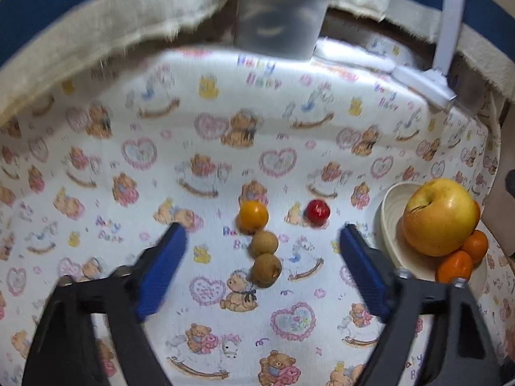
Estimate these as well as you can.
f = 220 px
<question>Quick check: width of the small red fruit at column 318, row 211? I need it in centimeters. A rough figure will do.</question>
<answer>3 cm.</answer>
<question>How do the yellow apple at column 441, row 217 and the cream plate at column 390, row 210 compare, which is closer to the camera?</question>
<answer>The yellow apple.</answer>
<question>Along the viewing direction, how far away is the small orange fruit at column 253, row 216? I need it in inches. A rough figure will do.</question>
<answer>8 in.</answer>
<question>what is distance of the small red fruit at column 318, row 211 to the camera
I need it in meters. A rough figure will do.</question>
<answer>0.22 m.</answer>
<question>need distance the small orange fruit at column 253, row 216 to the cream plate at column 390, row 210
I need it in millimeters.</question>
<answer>177 mm.</answer>
